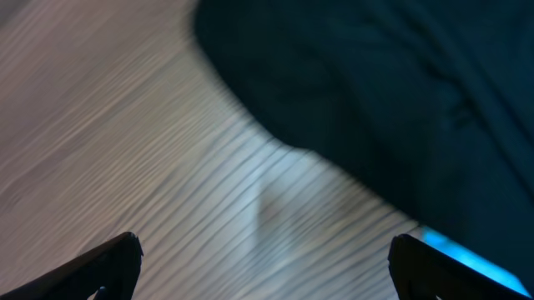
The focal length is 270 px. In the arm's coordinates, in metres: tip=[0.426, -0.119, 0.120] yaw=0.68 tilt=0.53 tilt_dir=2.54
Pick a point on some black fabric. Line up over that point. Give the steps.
Black fabric: pixel (386, 82)
Spot straight below the gripper: (291, 203)
Gap right in the image ~ 0.071 m
Gap up in the image ~ 0.091 m
Image right, in the arm's axes = (cos(yaw), sin(yaw)) = (cos(0.68), sin(0.68)) = (0.778, 0.629)
Image up, in the arm's axes = (-sin(yaw), cos(yaw)) = (-0.629, 0.778)
Move = gap right * image right + gap up * image up = 0.071 * (0.778, 0.629) + 0.091 * (-0.629, 0.778) = (-0.002, 0.115) m
New position = tip + move = (0.426, -0.119) + (-0.002, 0.115) = (0.424, -0.004) m
Distance to move = sqrt((-0.002)**2 + 0.115**2) = 0.115 m
Lined up to begin with (within 0.02 m)? 0.115 >= 0.02, so no
